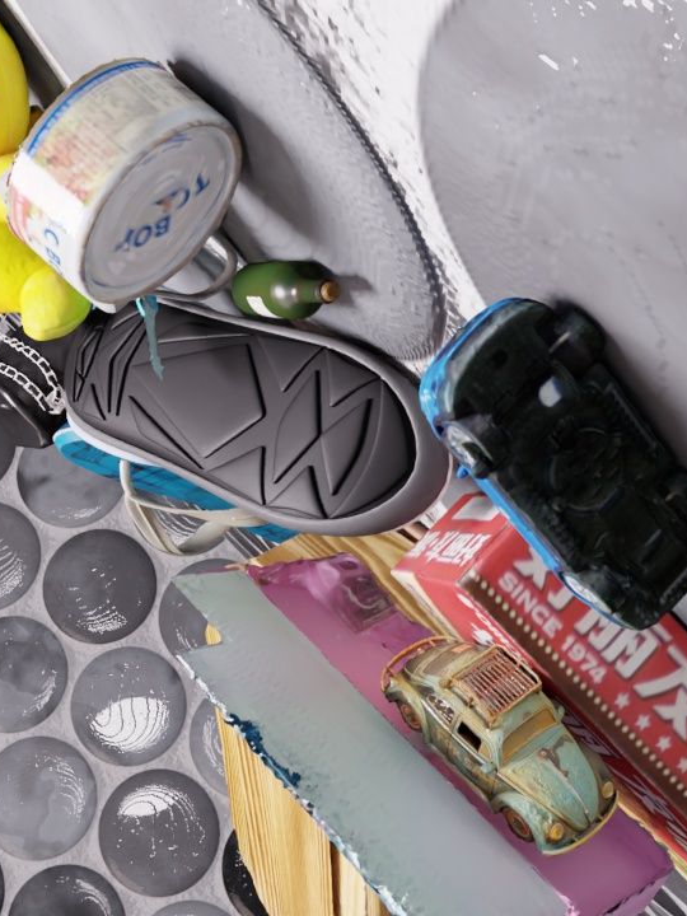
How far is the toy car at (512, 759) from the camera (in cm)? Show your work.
Opposite edges: (413, 643), (598, 831)
Physical span across the line of sight ≈ 10.8 cm
Apparent span = √((598 - 413)² + (831 - 643)²) = 264 px
Focal length ≈ 1170 px
Depth = focal length · physical span / apparent span = 1170 · 10.8 / 264 = 47.9 cm
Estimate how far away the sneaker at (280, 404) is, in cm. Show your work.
Opposite edges: (70, 348), (446, 482)
Physical span across the line of sight ≈ 21.2 cm
Apparent span = √((446 - 70)² + (482 - 348)²) = 399 px
Depth = focal length · physical span / apparent span = 1170 · 21.2 / 399 = 62.2 cm
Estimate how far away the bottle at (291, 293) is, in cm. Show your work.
Opposite edges: (230, 289), (340, 291)
Physical span across the line of sight ≈ 4.8 cm
Apparent span = √((340 - 230)² + (291 - 289)²) = 110 px
Depth = focal length · physical span / apparent span = 1170 · 4.8 / 110 = 51.1 cm
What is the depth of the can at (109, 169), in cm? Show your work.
Opposite edges: (197, 94), (48, 264)
Physical span across the line of sight ≈ 8.5 cm
Apparent span = √((197 - 48)² + (264 - 94)²) = 226 px
Depth = focal length · physical span / apparent span = 1170 · 8.5 / 226 = 44.0 cm
